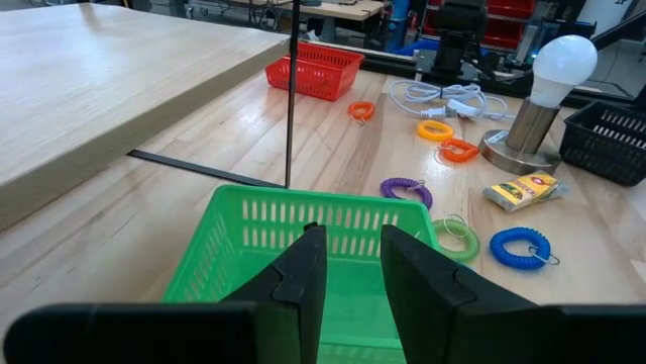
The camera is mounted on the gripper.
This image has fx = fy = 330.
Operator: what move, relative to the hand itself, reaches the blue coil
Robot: right by 0.162 m, down by 0.101 m, forward by 0.140 m
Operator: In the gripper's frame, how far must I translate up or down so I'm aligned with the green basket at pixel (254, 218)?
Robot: down by 0.054 m
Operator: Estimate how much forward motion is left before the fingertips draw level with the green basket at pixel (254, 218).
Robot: 0.129 m
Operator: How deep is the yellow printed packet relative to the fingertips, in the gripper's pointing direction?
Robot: 0.233 m
